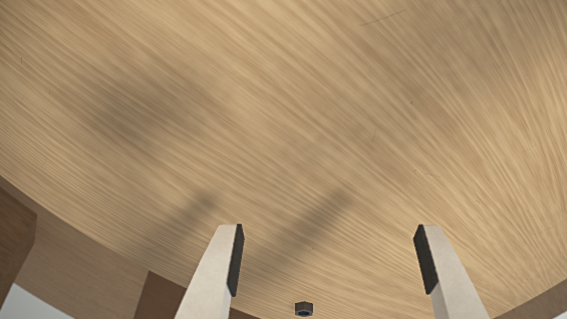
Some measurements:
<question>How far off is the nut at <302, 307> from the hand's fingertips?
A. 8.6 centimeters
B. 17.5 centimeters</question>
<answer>B.</answer>
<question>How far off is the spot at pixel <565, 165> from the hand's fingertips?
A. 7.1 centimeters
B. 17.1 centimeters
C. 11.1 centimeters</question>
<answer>B.</answer>
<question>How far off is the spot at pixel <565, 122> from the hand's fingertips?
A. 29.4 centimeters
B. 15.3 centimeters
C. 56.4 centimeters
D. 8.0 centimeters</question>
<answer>B.</answer>
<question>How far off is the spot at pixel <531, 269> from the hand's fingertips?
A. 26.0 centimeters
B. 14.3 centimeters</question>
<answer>A.</answer>
